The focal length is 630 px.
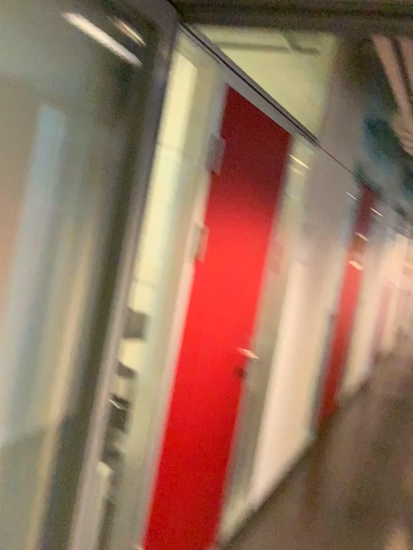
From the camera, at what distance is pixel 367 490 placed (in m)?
4.22

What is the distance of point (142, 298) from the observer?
206 centimetres

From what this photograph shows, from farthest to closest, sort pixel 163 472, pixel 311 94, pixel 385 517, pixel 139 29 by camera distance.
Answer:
pixel 385 517, pixel 311 94, pixel 163 472, pixel 139 29

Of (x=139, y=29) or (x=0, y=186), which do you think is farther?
(x=139, y=29)

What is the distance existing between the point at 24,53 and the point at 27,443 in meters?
0.90

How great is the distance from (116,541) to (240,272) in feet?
4.20

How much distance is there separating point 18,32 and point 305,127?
259 centimetres

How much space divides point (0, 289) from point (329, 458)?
12.8 feet

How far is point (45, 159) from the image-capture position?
132 cm

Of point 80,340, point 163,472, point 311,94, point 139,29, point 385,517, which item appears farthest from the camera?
point 385,517

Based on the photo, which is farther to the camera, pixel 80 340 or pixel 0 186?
pixel 80 340

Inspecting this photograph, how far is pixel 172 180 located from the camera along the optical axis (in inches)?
80.4

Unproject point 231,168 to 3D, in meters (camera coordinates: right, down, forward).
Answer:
(0.10, -0.43, 2.52)

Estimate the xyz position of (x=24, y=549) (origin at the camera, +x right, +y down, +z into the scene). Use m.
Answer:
(-0.45, 0.68, 1.60)

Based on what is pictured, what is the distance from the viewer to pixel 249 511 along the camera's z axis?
3615 millimetres

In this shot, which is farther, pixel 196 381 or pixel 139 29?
pixel 196 381

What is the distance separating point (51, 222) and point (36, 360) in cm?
33

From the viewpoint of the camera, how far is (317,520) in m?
3.66

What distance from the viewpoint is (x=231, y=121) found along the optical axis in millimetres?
2443

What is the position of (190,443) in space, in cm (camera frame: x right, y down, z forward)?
(-7, 72, 275)

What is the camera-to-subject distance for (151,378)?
220 centimetres

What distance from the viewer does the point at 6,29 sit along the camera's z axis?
111 centimetres

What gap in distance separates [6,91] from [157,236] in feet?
3.05
